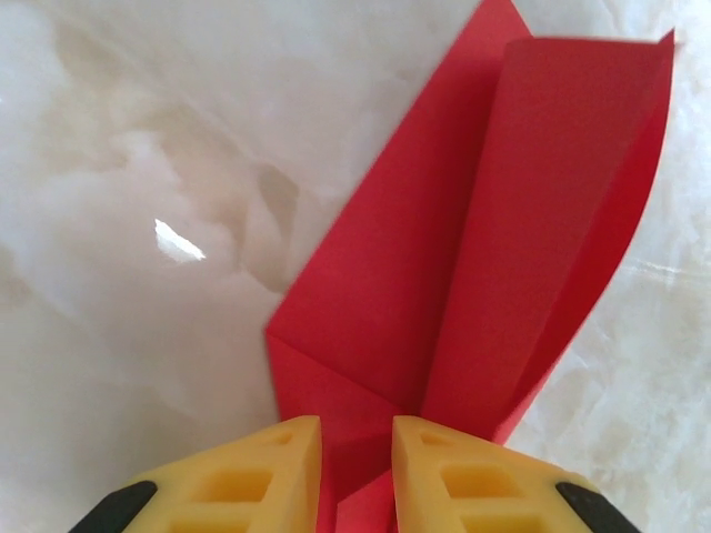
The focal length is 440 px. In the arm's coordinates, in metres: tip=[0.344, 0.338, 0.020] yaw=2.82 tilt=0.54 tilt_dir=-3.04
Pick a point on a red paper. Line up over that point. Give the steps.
Red paper: pixel (450, 283)
Spot straight below the gripper: (342, 418)
Error right in the image ≈ 0.031 m
Error up in the image ≈ 0.028 m
Image right, in the arm's axes = (cos(yaw), sin(yaw)) = (cos(2.82), sin(2.82)) = (-0.949, 0.316)
Image up, in the arm's axes = (-sin(yaw), cos(yaw)) = (-0.316, -0.949)
Move = error right × image right + error up × image up = 0.031 × (-0.949, 0.316) + 0.028 × (-0.316, -0.949) = (-0.038, -0.017) m
New position = tip + move = (0.344, 0.338) + (-0.038, -0.017) = (0.306, 0.321) m
Distance to move = √((-0.038)² + (-0.017)²) = 0.042 m
Lined up before the move (within 0.02 m)? 0.042 ≥ 0.02, so no
